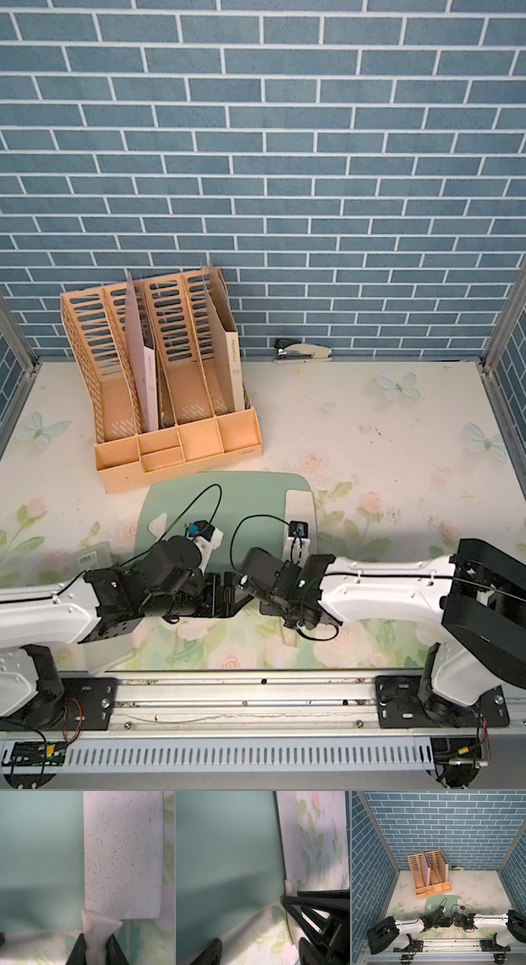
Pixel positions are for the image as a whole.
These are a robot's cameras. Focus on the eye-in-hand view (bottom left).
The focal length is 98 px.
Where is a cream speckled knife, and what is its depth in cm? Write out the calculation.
Location: (123, 851)
Edge pixels: (84, 855), (162, 855)
Apparent size = 162 - 84 = 78 px
Real size ≈ 6.8 cm
Depth = focal length × real size / apparent size = 98 × 6.8 / 78 = 8.5 cm
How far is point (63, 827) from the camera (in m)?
0.096
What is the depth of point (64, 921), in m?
0.102
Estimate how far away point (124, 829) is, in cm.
8.7
